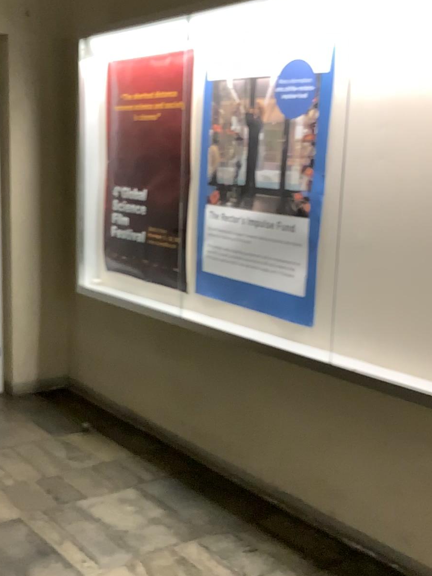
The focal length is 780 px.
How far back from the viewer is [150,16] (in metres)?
4.01

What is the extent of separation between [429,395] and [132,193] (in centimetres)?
206

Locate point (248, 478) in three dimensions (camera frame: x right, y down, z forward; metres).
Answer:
(0.15, 0.89, 3.62)

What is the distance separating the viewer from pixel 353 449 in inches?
122

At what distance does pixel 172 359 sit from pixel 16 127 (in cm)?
179

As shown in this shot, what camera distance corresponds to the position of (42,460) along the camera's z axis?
12.8 ft

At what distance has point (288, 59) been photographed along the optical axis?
10.4 ft

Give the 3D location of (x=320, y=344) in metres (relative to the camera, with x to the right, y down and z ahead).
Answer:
(0.42, 0.23, 3.16)

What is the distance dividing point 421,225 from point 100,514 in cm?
181

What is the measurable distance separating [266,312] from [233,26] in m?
1.24

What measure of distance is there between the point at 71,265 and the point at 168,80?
152cm

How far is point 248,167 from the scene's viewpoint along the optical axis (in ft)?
11.2

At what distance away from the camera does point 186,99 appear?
3745 mm

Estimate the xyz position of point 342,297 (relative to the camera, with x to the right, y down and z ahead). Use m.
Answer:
(0.49, 0.04, 3.06)

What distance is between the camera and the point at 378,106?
9.33 feet

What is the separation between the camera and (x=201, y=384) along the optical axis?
3.89 m

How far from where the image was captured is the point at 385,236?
2866mm
